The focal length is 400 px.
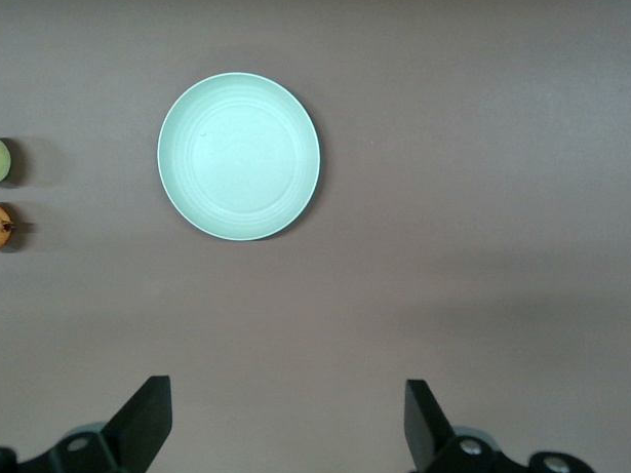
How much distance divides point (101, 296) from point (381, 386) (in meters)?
0.460

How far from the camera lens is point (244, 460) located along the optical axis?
0.647m

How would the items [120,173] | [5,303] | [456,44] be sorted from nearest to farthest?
1. [456,44]
2. [120,173]
3. [5,303]

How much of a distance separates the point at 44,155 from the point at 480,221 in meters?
0.649

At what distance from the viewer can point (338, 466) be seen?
0.637 metres

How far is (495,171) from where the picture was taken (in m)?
0.551

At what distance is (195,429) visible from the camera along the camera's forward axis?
64.4 cm

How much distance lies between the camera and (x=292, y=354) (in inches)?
24.12

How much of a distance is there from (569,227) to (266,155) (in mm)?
442

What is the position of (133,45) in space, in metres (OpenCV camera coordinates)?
(-0.256, -0.269, 0.559)

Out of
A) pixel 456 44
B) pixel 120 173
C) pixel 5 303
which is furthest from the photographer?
pixel 5 303

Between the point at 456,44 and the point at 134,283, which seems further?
the point at 134,283

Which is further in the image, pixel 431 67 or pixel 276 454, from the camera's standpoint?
pixel 276 454

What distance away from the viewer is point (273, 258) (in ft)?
1.942

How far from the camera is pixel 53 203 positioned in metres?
0.603

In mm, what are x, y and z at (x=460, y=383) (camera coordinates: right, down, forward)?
(221, 225, 601)

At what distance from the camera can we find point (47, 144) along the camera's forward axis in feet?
1.934

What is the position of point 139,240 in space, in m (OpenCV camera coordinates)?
(-0.268, 0.006, 0.603)

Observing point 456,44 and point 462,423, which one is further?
point 462,423

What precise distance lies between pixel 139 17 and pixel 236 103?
0.589 ft

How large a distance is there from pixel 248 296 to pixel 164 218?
0.172m

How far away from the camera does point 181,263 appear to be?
603 mm

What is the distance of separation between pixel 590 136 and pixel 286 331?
0.510 meters
